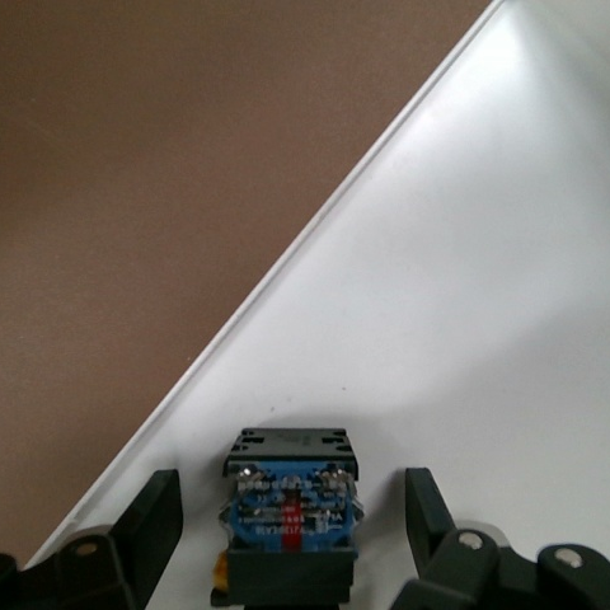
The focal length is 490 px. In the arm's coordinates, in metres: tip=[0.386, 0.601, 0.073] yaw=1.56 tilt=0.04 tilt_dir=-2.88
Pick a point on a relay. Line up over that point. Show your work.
Relay: at (292, 510)
Where the gripper would land: (292, 485)
Gap right in the picture ≈ 0.002 m
Gap up in the picture ≈ 0.008 m, after correcting for the viewing angle (in raw pixels, the point is below the landing spot)
Picture right, in the arm's axes = (cos(yaw), sin(yaw)) = (cos(1.56), sin(1.56)) = (0.011, 1.000)
Picture up, in the arm's axes = (-sin(yaw), cos(yaw)) = (-1.000, 0.011)
Move = gap right × picture right + gap up × picture up = 0.002 × (0.011, 1.000) + 0.008 × (-1.000, 0.011) = (-0.008, 0.002) m
Goal = tip + move = (0.386, 0.601) + (-0.008, 0.002) = (0.378, 0.603) m
Distance to move = √((-0.008)² + 0.002²) = 0.008 m
Already lined up (within 0.02 m)? 0.008 < 0.02, so yes
